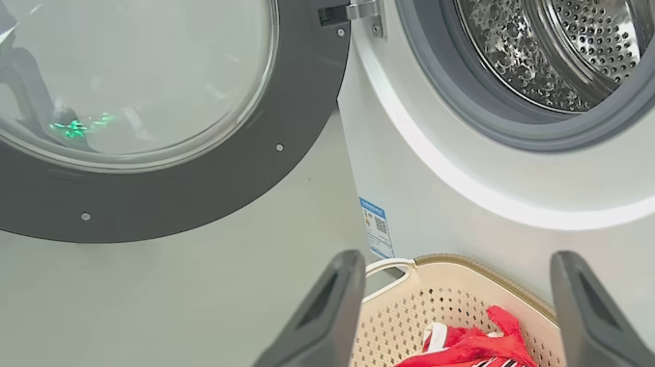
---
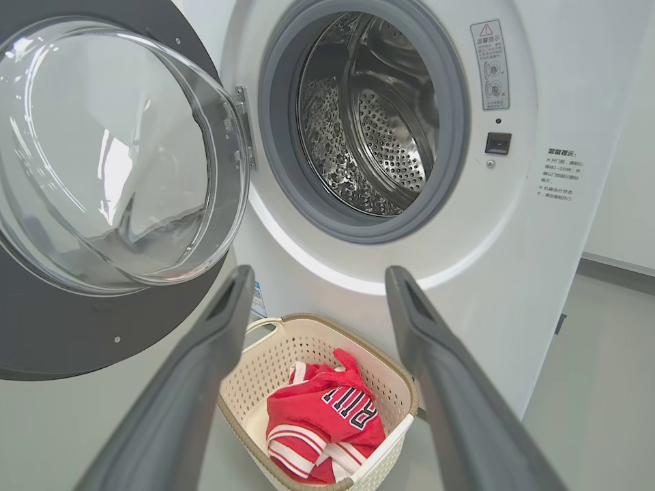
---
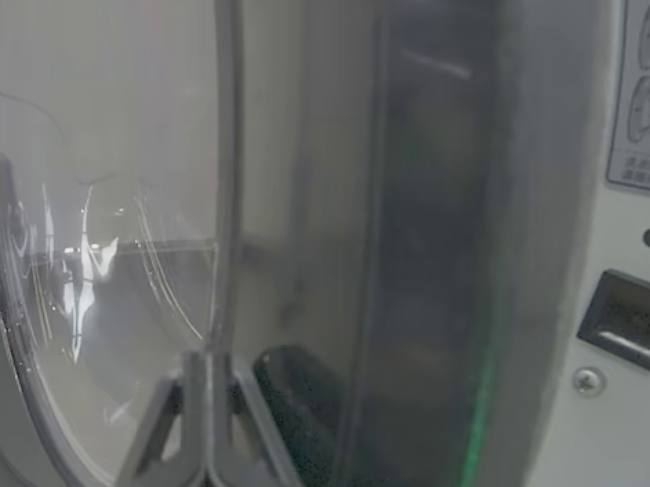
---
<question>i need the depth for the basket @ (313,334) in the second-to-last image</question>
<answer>23.9 in</answer>
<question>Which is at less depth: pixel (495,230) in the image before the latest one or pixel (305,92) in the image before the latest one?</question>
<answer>Pixel (495,230) in the image before the latest one</answer>
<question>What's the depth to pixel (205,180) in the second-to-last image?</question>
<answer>16.0 in</answer>
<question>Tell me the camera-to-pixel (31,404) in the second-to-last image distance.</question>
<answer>25.1 in</answer>
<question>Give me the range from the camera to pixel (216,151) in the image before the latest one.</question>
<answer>16.3 in</answer>
